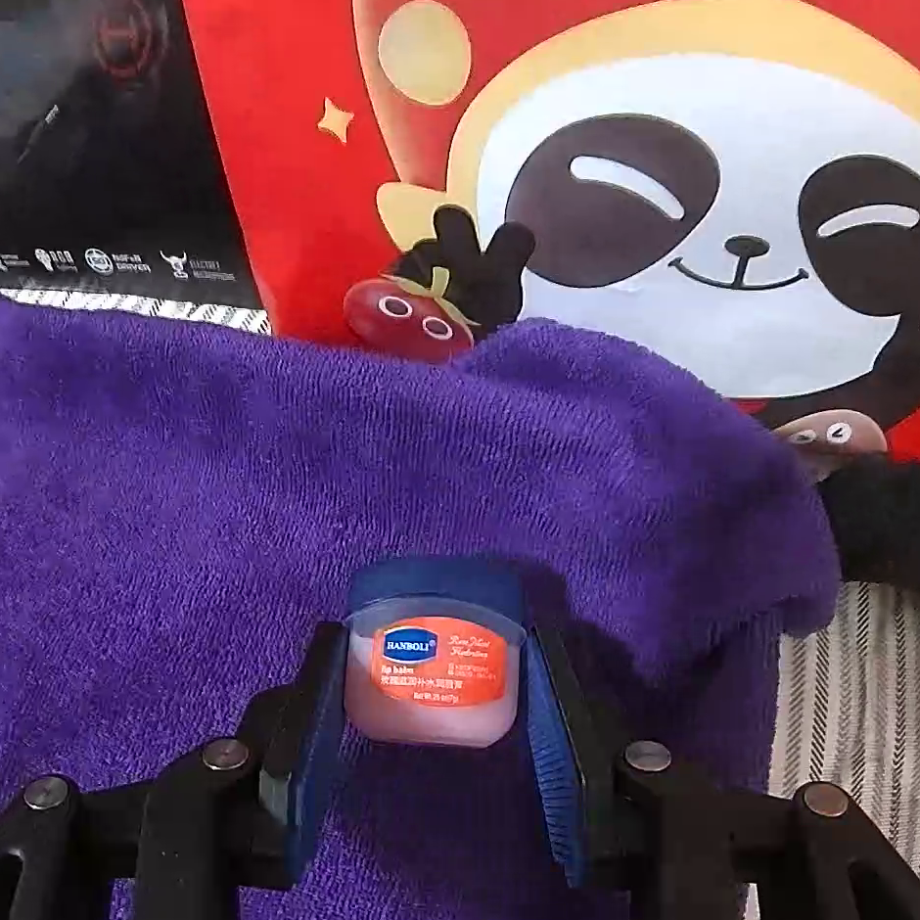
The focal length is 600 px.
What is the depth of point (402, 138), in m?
0.101
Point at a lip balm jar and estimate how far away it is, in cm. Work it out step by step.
Position in the image: (437, 633)
Edges: (432, 744), (439, 557)
Size in pixels = sqrt((439 - 432)^2 + (744 - 557)^2) = 187 px
Actual size ≈ 3.6 cm
Depth = focal length * actual size / size in pixels = 600 * 3.6 / 187 = 11.6 cm
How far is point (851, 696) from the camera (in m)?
0.124
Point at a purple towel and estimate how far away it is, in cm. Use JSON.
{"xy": [20, 540], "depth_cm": 13.8}
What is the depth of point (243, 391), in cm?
12.9
